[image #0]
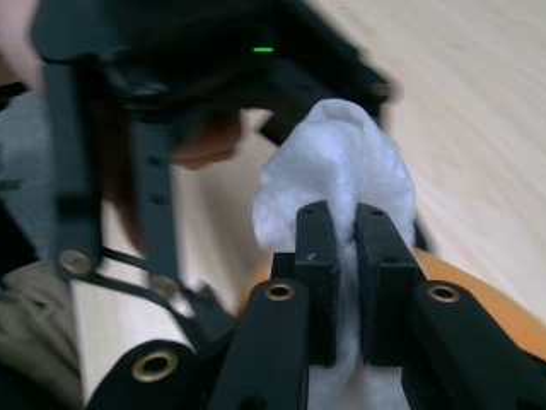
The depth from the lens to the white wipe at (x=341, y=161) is 4.0 in.
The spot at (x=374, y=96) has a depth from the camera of 5.1 in.
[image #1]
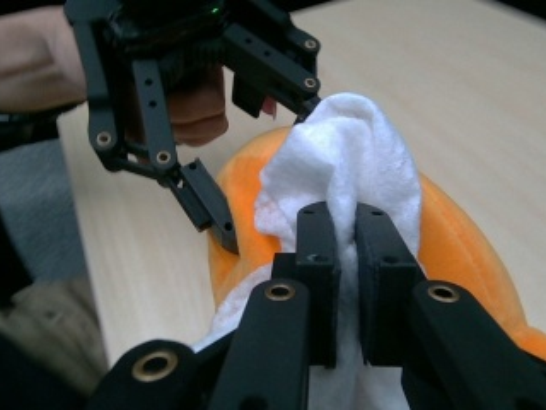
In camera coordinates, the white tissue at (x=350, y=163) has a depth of 4.3 in.
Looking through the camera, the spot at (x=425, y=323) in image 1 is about 2.4 in away.
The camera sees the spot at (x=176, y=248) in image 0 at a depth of 4.1 in.
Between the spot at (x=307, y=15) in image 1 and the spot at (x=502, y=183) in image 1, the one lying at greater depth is the spot at (x=307, y=15) in image 1.
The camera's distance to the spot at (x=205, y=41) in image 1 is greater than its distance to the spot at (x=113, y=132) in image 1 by 1.0 in.
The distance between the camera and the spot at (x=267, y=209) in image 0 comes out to 4.6 in.
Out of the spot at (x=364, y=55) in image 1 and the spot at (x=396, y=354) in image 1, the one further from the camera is the spot at (x=364, y=55) in image 1.
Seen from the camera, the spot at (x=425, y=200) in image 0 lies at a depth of 9.2 in.
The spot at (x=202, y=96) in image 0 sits 4.5 in from the camera.
